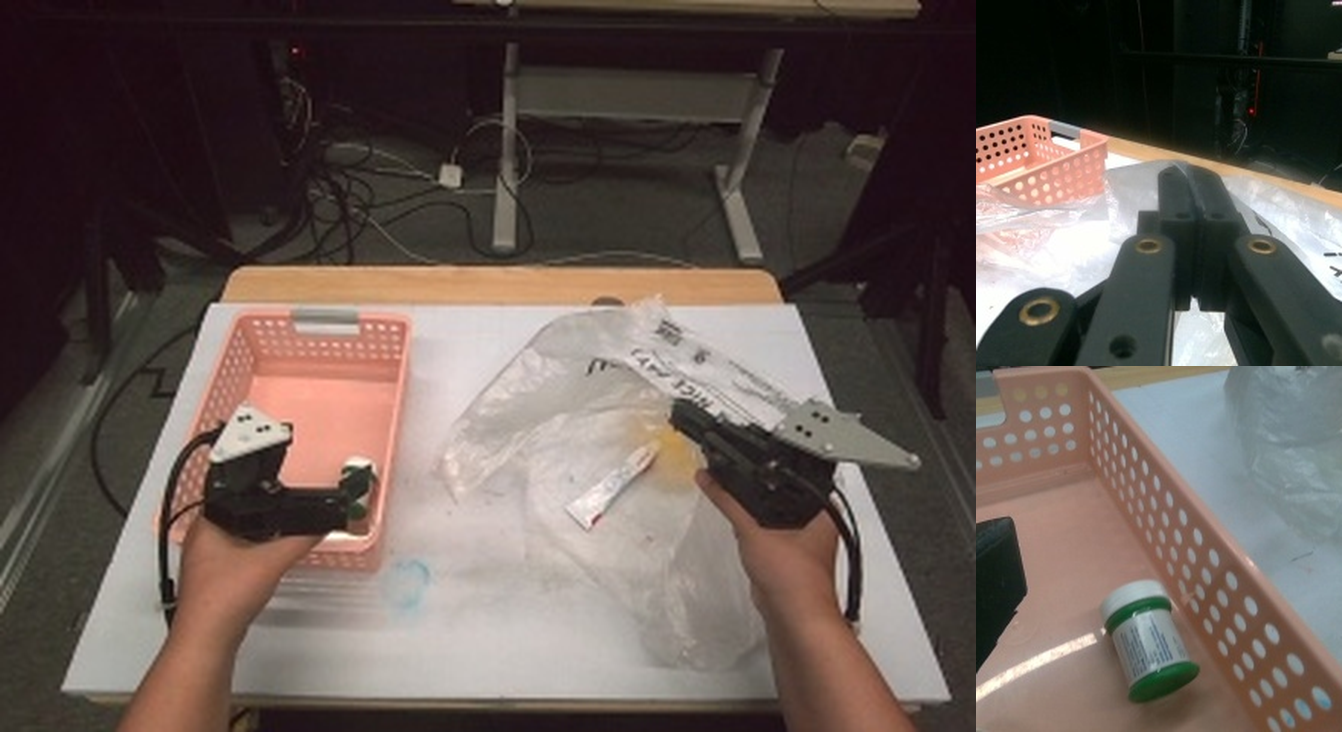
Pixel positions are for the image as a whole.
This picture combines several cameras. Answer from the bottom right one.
(1) How far away from the viewer does the pink perforated basket seen at (x=1214, y=572) sit? Round it.
Solution: ~7 inches
(2) Does the small green-capped jar seen at (x=1147, y=642) have a width larger than 0.6 inches? (Y/N)
Solution: Y
(3) The small green-capped jar seen at (x=1147, y=642) and the pink perforated basket seen at (x=1214, y=572): distance? Round it.
Solution: ~2 inches
(4) Estimate how far from the lens the small green-capped jar seen at (x=1147, y=642) is. Round it.
Solution: ~7 inches
